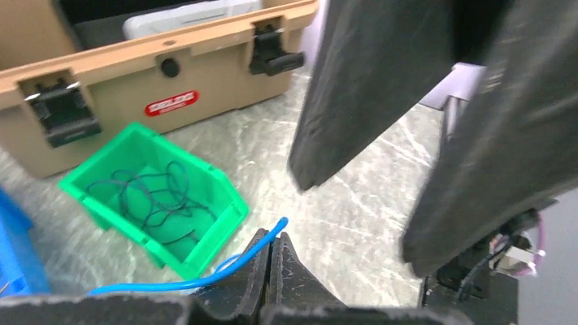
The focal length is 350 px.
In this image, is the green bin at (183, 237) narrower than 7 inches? yep
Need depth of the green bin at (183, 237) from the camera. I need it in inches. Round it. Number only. 18
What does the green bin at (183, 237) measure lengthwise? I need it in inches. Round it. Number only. 7
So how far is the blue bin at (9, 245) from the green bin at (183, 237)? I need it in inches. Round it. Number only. 7
